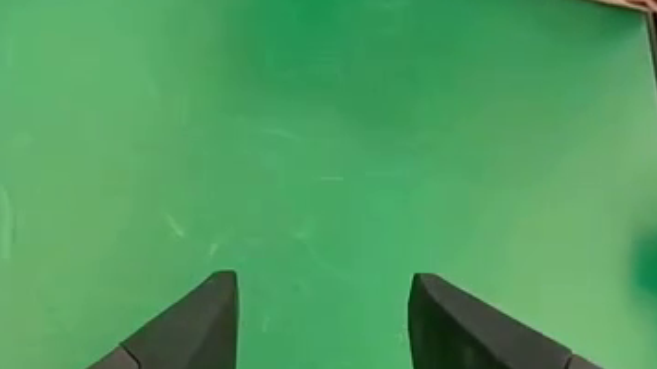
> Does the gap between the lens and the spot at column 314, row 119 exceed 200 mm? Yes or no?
yes
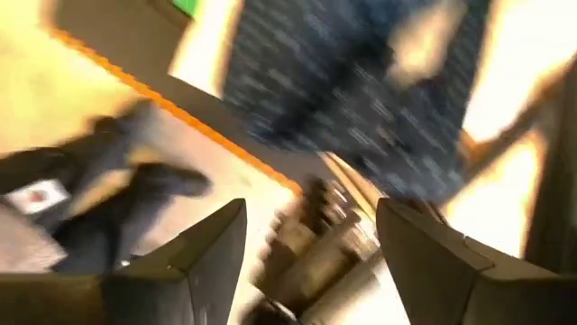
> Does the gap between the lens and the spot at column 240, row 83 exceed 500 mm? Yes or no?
no
